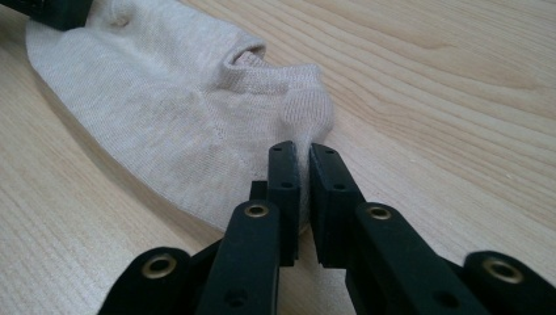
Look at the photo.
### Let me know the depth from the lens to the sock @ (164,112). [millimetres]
109 millimetres

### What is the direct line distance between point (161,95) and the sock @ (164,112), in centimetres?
1.0 centimetres

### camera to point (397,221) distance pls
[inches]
2.6 inches

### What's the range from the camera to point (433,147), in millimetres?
127 millimetres

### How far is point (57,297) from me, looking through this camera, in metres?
0.094 metres

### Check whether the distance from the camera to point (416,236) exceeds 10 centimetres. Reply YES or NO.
NO

